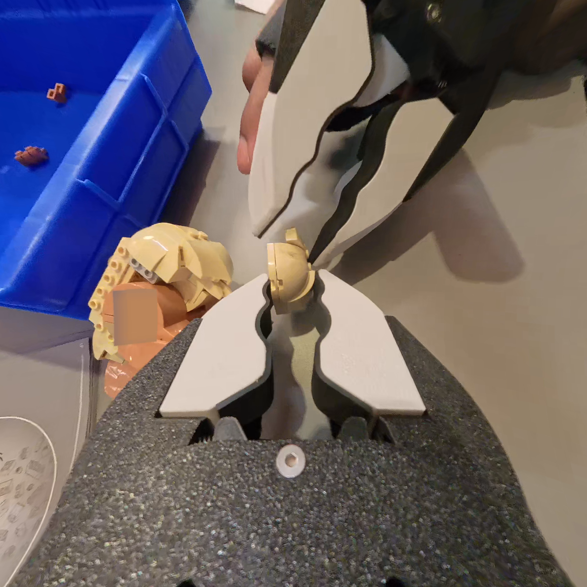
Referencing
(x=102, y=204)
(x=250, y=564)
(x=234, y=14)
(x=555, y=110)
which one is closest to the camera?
(x=250, y=564)

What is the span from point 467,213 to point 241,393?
0.191 meters

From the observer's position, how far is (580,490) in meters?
0.120

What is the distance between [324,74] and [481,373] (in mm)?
166

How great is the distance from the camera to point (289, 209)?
0.628 ft

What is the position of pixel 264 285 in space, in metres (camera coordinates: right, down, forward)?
(-0.013, -0.004, 0.114)

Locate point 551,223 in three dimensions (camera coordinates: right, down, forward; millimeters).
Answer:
(171, -46, 163)

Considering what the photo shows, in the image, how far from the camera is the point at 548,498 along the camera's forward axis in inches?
4.73

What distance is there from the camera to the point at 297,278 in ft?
0.375

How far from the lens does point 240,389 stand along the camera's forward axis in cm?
6.8

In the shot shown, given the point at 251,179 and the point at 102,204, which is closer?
the point at 251,179

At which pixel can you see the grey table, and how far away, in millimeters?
(476,349), 145 millimeters

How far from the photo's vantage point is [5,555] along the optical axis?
12.5 cm

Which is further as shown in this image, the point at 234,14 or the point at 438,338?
the point at 234,14

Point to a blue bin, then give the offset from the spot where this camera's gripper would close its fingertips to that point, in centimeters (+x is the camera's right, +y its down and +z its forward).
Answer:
(127,127), offset (-9.3, -8.4, -0.5)

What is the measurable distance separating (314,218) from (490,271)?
0.401 ft

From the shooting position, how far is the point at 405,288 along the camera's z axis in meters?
0.161

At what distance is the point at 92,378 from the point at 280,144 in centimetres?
18.5

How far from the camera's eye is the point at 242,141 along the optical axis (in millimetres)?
118

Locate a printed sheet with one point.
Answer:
(19, 476)
